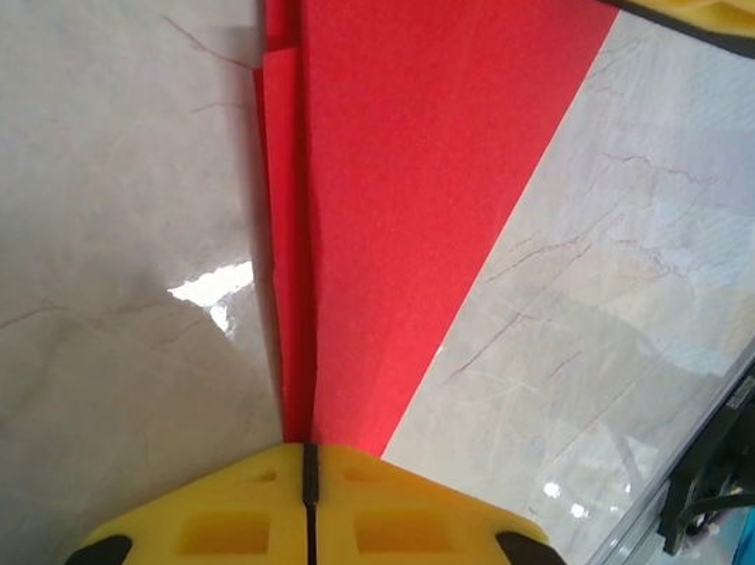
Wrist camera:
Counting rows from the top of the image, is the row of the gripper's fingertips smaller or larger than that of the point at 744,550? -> smaller
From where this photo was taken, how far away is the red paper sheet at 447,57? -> 0.088 m
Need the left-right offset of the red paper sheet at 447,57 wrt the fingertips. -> 0.022 m to the right
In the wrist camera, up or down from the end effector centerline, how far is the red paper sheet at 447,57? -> 0.063 m up
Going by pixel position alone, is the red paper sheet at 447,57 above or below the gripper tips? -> above
